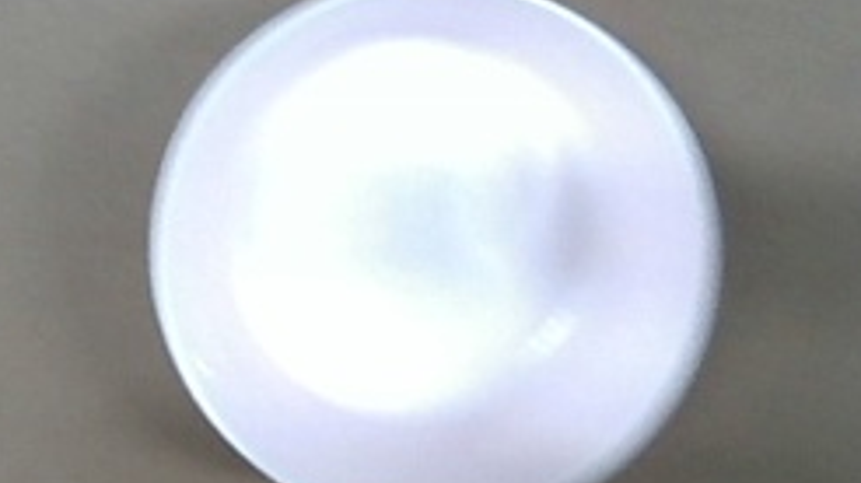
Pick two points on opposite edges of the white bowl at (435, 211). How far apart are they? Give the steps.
Real span ≈ 12.5 cm
Edge pixels: (152, 253), (719, 253)
Span in the image = 719 − 152 = 567 px
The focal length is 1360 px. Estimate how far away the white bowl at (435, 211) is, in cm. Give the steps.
Distance from the camera = focal length × real span / span in the image = 1360 × 12.5 / 567 = 30.0 cm
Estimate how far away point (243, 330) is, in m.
0.325
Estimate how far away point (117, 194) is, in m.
0.335
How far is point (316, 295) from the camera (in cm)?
33.2
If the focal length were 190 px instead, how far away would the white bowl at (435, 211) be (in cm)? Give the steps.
Distance from the camera = focal length × real span / span in the image = 190 × 12.5 / 567 = 4.2 cm
